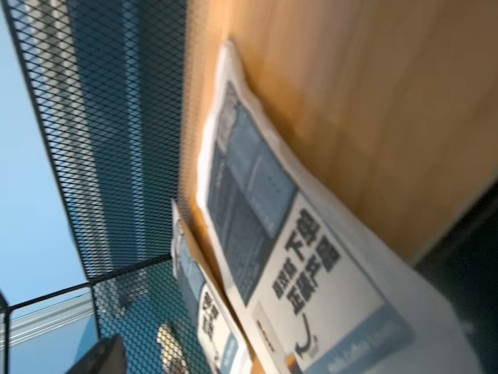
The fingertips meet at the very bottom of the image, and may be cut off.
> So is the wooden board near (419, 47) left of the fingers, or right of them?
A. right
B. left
A
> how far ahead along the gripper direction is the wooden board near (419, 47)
1.0 centimetres
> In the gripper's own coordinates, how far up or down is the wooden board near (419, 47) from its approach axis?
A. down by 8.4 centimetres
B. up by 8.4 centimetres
B
